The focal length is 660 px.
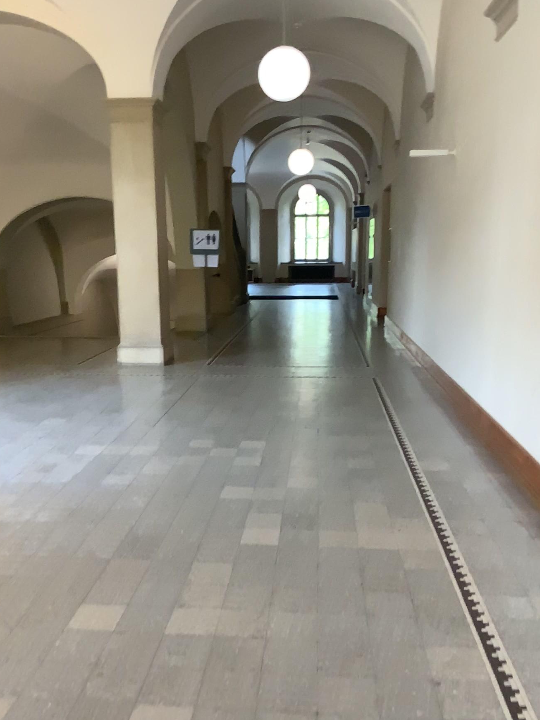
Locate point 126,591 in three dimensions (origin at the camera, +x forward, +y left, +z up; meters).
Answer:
(2.95, 0.64, -1.04)

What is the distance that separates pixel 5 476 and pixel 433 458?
9.73ft

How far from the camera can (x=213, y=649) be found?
251 cm

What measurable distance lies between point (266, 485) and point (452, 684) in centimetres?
206

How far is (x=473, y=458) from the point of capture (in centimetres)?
470

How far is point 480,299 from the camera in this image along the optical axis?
4.96 meters

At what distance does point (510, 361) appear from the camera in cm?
439

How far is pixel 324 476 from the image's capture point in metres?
4.40

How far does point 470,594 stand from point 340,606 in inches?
23.3

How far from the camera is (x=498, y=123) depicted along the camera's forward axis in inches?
181

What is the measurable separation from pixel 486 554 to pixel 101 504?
2.18 m

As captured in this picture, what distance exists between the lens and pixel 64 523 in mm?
3668

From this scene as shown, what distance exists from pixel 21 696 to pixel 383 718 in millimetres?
1221

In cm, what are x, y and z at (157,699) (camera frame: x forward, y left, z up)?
(223, 38, -115)

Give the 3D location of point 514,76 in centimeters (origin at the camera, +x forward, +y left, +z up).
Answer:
(428, -158, 184)

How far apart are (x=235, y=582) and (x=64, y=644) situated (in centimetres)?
80

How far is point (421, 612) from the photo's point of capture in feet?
9.07

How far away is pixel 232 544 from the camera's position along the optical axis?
135 inches
